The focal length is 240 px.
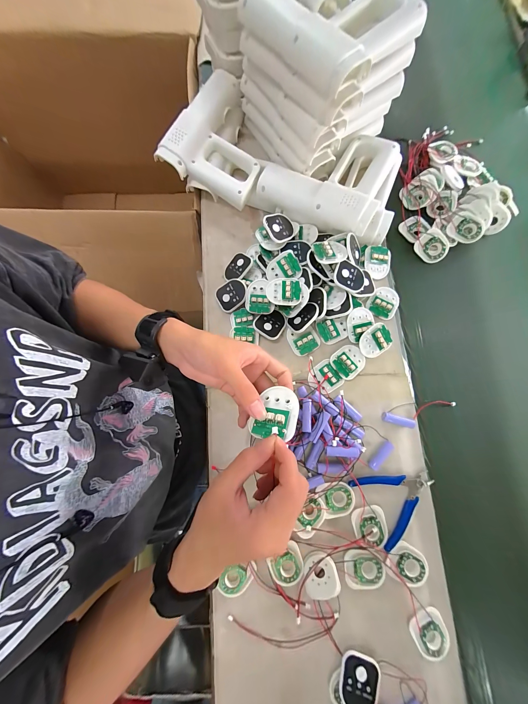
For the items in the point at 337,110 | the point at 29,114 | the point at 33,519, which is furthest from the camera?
the point at 29,114

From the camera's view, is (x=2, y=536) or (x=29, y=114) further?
(x=29, y=114)

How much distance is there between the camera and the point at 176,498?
442mm

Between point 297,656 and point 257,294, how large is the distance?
1.729 feet

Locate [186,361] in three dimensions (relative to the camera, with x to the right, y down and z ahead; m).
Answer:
(-0.086, 0.011, 0.270)

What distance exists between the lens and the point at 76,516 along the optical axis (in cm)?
23.4

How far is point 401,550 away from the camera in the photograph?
1.164 ft

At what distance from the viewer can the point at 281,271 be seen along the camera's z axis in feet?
1.34

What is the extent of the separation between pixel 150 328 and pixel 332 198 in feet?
1.16

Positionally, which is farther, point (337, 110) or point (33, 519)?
point (337, 110)

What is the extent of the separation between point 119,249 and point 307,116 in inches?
16.83

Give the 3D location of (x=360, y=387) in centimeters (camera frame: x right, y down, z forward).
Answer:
(16.2, 5.9, 40.8)

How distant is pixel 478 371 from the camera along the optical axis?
652 millimetres

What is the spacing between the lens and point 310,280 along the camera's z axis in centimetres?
40.7

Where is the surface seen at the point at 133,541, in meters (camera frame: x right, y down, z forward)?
(-0.178, 0.258, 0.336)

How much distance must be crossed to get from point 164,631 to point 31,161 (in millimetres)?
1308

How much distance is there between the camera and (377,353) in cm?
40.9

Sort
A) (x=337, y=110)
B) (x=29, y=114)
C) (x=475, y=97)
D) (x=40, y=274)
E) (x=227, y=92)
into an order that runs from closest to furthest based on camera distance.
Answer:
(x=40, y=274)
(x=337, y=110)
(x=227, y=92)
(x=475, y=97)
(x=29, y=114)

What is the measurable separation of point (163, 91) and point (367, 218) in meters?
0.69

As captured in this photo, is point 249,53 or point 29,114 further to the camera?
point 29,114

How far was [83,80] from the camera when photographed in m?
0.64

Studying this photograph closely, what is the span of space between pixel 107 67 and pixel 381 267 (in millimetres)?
846

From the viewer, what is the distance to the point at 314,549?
36.2 centimetres
